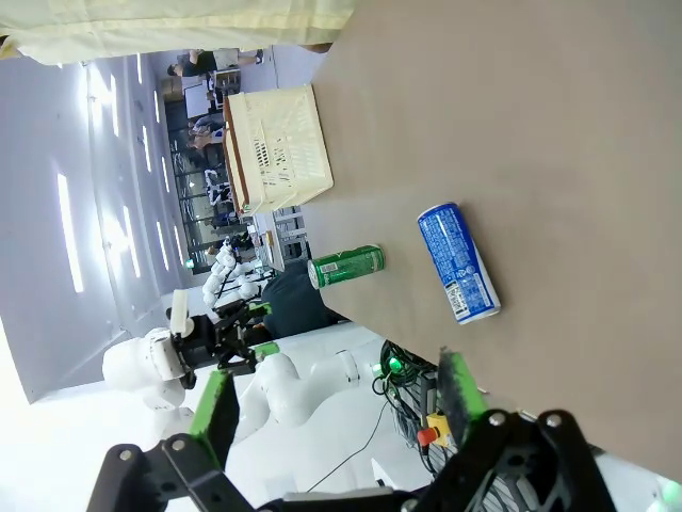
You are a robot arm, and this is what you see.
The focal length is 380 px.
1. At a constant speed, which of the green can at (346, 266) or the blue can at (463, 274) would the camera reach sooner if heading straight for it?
The blue can.
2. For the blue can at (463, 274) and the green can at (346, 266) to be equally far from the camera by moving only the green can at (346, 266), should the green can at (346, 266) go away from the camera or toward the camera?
Toward the camera.
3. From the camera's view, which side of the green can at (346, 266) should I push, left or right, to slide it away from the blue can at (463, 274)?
Right.
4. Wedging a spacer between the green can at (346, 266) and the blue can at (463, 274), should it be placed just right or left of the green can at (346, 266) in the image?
Right.
